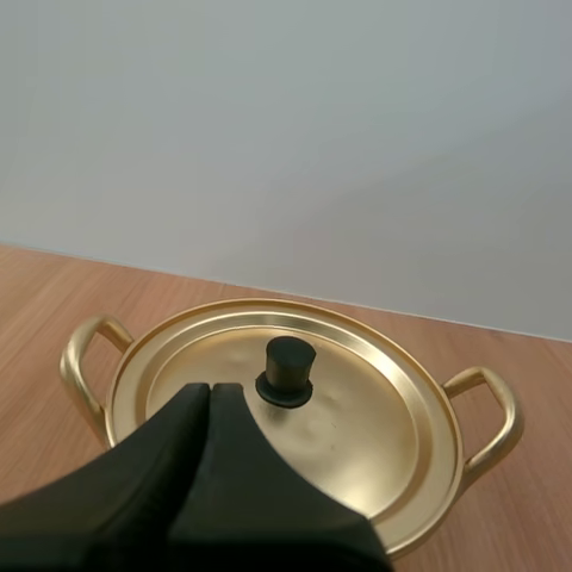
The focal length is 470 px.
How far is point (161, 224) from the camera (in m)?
0.43
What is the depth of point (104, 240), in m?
0.44
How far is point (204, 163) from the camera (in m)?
0.39
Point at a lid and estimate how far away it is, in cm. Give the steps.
Location: (372, 437)
Edges: (136, 343), (460, 472)
Size in pixels = sqrt((460 - 136)^2 + (472 - 343)^2) = 349 px
True size: about 16.7 cm
Depth = focal length * true size / size in pixels = 470 * 16.7 / 349 = 22.5 cm
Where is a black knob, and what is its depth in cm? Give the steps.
Location: (285, 386)
Edges: (278, 405), (299, 338)
Size in pixels = sqrt((299 - 278)^2 + (405 - 338)^2) = 70 px
True size: about 3.3 cm
Depth = focal length * true size / size in pixels = 470 * 3.3 / 70 = 22.2 cm
